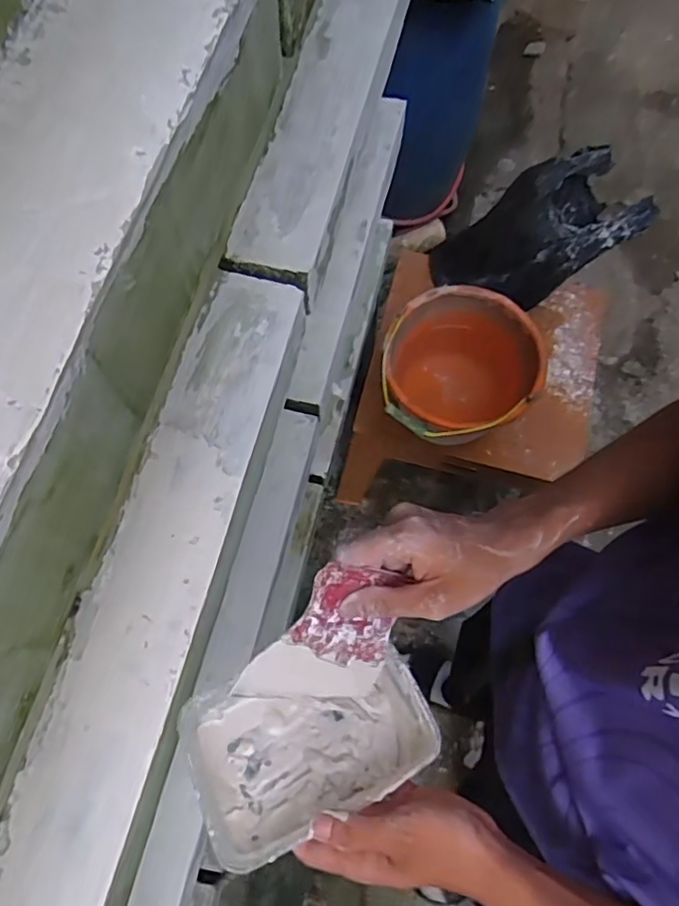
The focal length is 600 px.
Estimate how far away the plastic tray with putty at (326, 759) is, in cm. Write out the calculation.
Opposite edges: (197, 794), (432, 714)
True span ≈ 18.1 cm
Span in pixels = √((432 - 197)² + (794 - 714)²) = 248 px
Distance from the camera = focal length × true span / span in pixels = 600 × 18.1 / 248 = 43.8 cm
